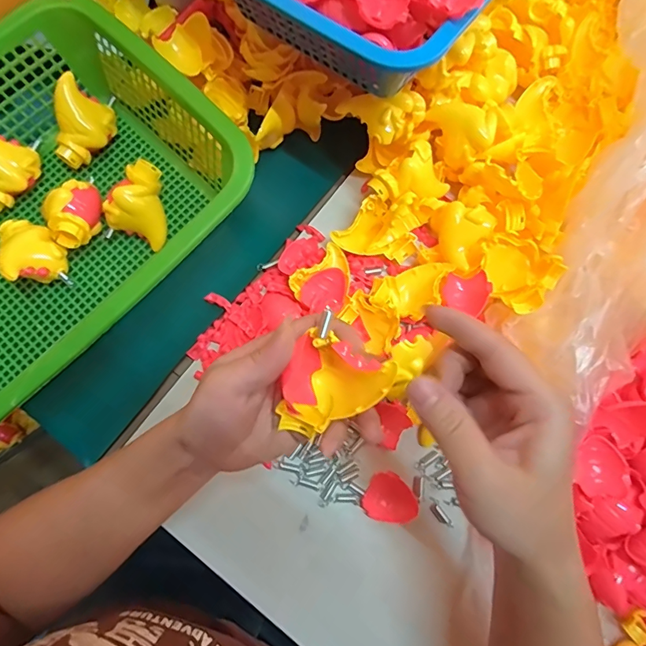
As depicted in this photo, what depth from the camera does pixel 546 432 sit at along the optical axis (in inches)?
8.24

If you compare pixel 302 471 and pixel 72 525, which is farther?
pixel 302 471

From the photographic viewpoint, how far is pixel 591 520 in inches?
13.58

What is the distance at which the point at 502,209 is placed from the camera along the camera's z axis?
37.5cm

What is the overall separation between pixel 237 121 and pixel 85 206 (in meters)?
0.17

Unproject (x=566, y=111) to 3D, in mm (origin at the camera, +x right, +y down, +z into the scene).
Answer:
(234, -203, 421)

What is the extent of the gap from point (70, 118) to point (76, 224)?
10.0 centimetres

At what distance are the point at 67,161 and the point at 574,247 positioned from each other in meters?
0.47

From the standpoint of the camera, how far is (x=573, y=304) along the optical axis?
1.129 ft

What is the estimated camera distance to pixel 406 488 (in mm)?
375

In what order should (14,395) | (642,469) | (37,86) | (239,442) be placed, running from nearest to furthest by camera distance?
(239,442), (14,395), (642,469), (37,86)

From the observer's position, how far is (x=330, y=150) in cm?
46.0

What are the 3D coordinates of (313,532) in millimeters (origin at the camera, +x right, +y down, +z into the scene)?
(-8, 178, 377)

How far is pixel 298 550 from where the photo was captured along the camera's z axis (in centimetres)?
37.5

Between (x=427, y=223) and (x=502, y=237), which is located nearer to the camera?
(x=502, y=237)

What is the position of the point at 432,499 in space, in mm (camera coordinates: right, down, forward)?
(94, 151, 379)

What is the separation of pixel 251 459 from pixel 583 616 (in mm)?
195

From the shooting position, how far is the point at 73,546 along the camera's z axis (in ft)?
0.94

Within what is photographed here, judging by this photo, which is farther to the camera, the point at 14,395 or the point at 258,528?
the point at 258,528

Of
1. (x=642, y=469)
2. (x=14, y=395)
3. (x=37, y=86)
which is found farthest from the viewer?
(x=37, y=86)

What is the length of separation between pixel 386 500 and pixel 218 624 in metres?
0.16

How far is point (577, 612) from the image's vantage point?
222 mm

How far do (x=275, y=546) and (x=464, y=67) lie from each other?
1.450 ft
